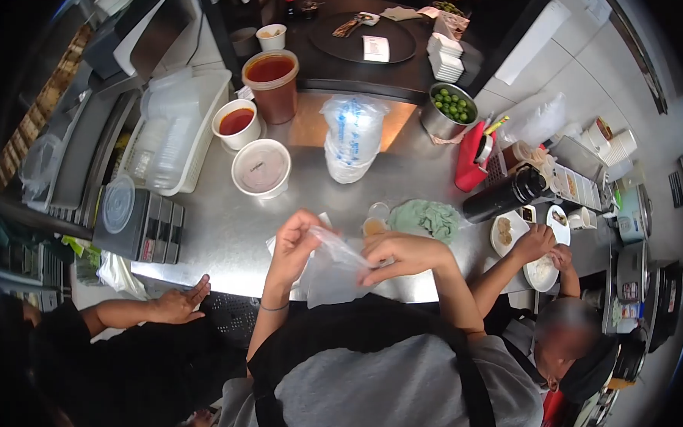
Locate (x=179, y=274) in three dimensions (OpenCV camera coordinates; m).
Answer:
(-0.440, 0.158, 0.503)

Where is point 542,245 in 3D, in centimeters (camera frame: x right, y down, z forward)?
(49.1, 7.4, 40.7)

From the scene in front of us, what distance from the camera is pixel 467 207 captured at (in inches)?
22.71

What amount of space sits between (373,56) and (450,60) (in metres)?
0.256

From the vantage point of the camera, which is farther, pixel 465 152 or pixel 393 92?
pixel 393 92

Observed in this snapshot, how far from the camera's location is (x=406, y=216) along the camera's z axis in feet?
1.846

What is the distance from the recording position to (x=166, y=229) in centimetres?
46.4

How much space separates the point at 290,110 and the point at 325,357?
607mm

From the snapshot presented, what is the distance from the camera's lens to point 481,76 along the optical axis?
20.79 inches

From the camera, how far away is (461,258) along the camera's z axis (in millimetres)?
564

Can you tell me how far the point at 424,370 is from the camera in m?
0.182

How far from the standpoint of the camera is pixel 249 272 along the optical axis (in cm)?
51.9

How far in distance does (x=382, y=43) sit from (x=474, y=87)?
344mm

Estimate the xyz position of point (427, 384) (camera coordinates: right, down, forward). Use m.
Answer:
(0.080, 0.163, 0.166)

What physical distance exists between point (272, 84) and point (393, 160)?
14.72 inches

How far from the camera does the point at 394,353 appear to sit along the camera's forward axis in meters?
0.203

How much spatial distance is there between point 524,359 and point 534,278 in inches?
10.97

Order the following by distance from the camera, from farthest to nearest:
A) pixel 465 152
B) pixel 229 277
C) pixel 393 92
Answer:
1. pixel 393 92
2. pixel 465 152
3. pixel 229 277

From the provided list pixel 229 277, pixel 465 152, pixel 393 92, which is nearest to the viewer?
pixel 229 277

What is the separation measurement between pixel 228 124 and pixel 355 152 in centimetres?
42.7

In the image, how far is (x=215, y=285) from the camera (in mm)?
508

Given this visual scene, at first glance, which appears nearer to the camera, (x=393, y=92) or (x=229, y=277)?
(x=229, y=277)
